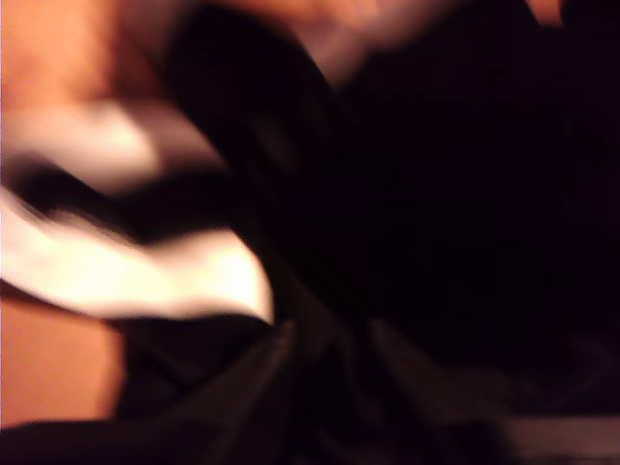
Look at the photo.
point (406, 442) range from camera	0.098 m
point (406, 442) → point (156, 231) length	0.123 m
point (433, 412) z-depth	0.081 m
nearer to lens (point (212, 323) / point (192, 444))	point (192, 444)
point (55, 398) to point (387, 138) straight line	0.180 m
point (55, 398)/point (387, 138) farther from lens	point (387, 138)
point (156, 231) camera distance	0.174 m
